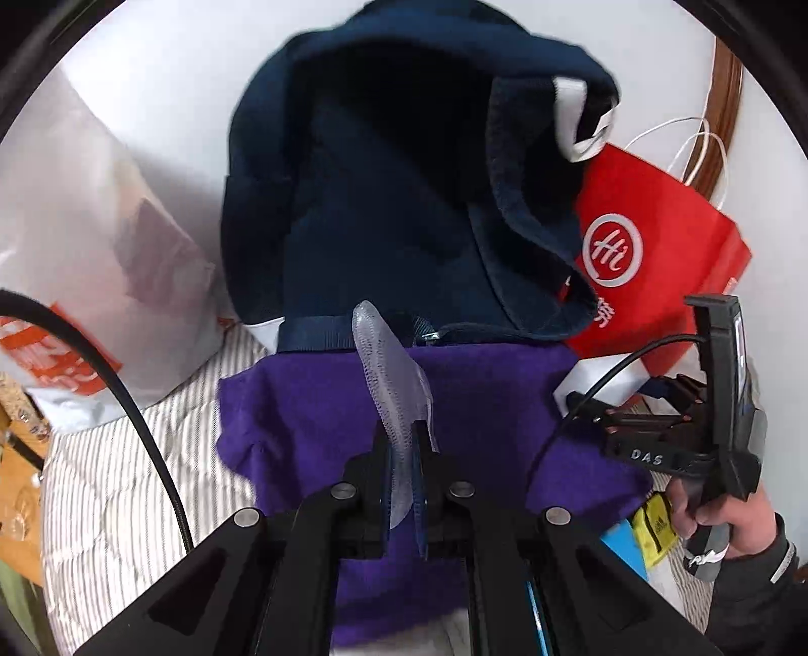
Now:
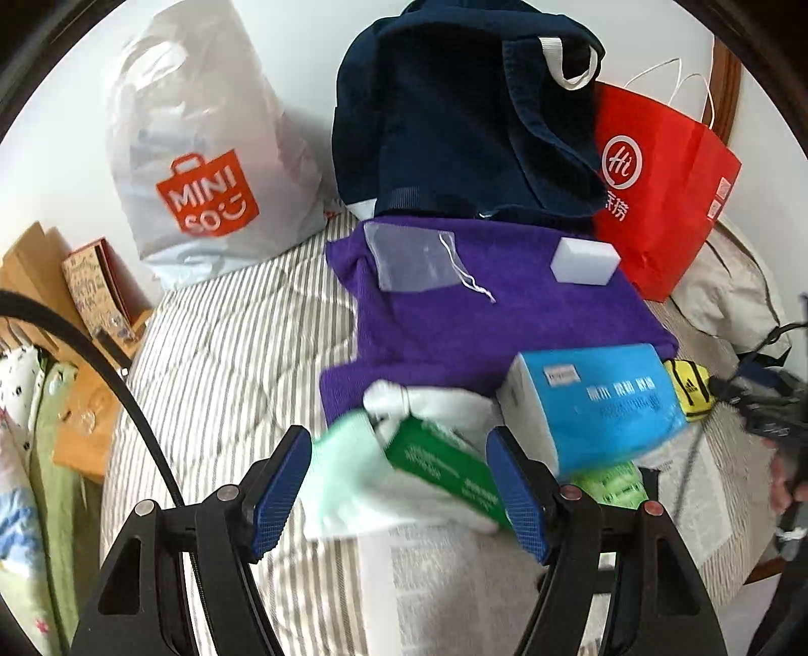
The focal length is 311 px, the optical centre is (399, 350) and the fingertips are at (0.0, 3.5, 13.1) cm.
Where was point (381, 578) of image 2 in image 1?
out of view
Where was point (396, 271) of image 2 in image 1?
[303, 449]
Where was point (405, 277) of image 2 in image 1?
[316, 456]
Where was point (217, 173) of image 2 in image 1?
[47, 338]
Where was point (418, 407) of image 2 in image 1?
out of view
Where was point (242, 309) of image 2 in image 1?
[130, 485]
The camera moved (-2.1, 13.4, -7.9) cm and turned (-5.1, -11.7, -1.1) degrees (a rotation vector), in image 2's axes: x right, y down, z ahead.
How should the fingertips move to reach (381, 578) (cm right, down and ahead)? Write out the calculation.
Same point in image 1: out of view, so can't triangulate
Depth ≈ 16.0 cm
Right of the camera ≈ -1.2 cm
Down from the camera ≈ 14.6 cm
From the fingertips = (right, down, depth) - fingertips = (-1.2, 14.6, 16.0) - (0.0, 3.5, 13.1) = (-1.2, 11.1, 2.9) cm
If I closed now, would that point be between the fingertips? no
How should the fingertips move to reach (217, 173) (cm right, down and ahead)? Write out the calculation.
Same point in image 1: (47, 338)
Lens distortion: too large to triangulate
Depth ≈ 20.7 cm
Right of the camera ≈ -16.0 cm
Down from the camera ≈ -15.6 cm
From the fingertips = (right, down, depth) - fingertips = (-16.0, -15.6, 20.7) - (0.0, 3.5, 13.1) = (-16.0, -19.1, 7.6) cm
If I closed now, would that point be between the fingertips? no
